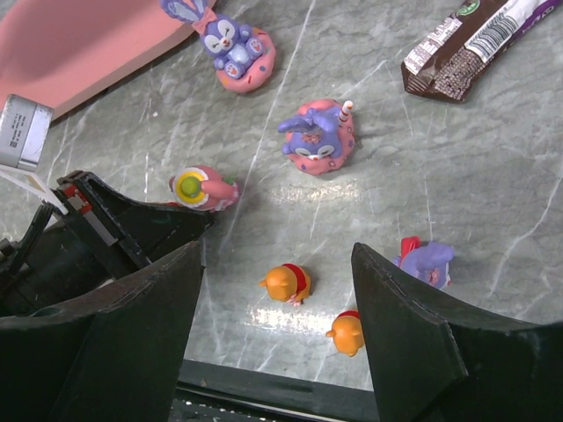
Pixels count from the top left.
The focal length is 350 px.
Operator: From this vantage point, how far off is pixel <492, 309> (centimeters)?
Robot: It's 23.9 centimetres away.
Operator: Need to know how much deeper pixel <344, 255> is than pixel <401, 264>. (in centimeters)
Robot: Close to 5.5 centimetres.
Operator: What distance is pixel <195, 112> from the camera at (centimeters)?
Robot: 35.8 centimetres or so.
Operator: Tell me the distance from the camera to pixel <312, 187>. (in centimeters)
Robot: I'd say 29.9 centimetres.
Operator: Checking: how far is pixel <25, 95> from my camera right now (centimeters)?
Robot: Somewhere near 43.5 centimetres.
Operator: how far pixel <195, 112> from pixel <492, 309>
(in centimeters)
Robot: roughly 31.6 centimetres
